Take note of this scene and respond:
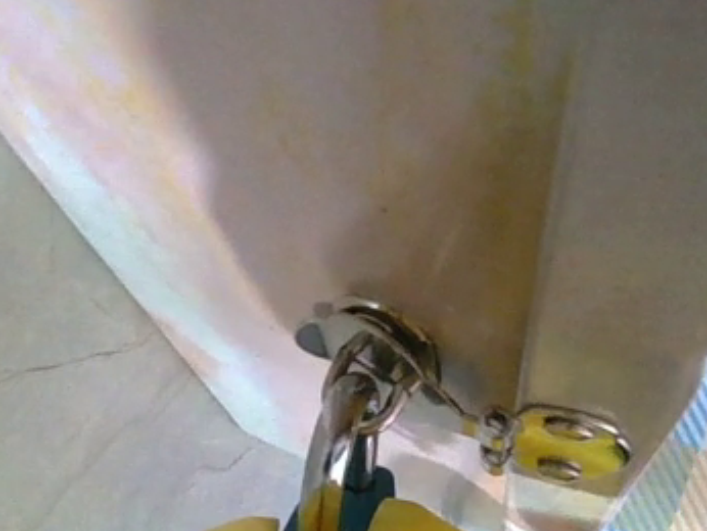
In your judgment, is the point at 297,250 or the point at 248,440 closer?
the point at 297,250

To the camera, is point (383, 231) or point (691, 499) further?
point (691, 499)

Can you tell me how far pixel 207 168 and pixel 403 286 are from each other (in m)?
0.025

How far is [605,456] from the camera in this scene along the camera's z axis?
0.095 metres

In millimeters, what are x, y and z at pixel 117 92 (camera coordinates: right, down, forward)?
(-24, -18, 80)

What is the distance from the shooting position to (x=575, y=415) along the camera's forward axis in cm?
9.0

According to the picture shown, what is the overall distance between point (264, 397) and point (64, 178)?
0.075m

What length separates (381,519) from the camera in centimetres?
8.6

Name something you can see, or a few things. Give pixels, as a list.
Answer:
- thin shackle [325, 464]

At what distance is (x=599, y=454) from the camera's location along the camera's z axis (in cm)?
9.5

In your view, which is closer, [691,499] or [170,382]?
[170,382]

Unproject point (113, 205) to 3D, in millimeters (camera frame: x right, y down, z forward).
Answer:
(-32, -8, 107)

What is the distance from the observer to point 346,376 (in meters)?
0.089

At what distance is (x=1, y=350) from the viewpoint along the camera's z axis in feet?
0.374

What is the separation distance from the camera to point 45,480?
0.135 metres

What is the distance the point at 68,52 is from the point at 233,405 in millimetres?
121

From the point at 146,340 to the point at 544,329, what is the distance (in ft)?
0.299

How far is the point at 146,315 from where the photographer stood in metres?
0.147
